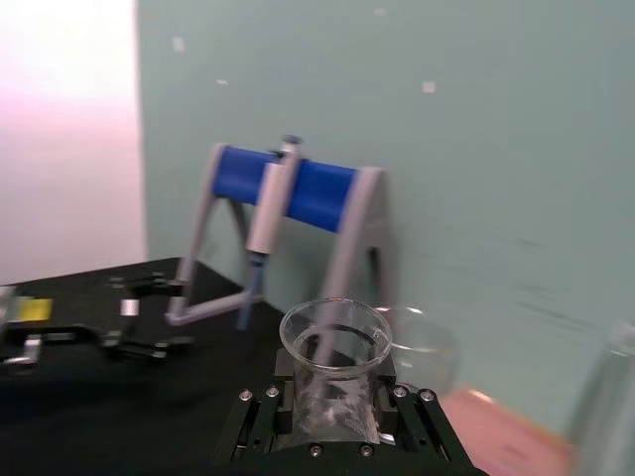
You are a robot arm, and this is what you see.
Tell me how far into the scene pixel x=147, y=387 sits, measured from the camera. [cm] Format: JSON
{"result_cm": 44.8}
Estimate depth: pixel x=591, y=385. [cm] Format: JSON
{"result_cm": 34.0}
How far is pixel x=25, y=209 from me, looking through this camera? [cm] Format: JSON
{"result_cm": 90.1}
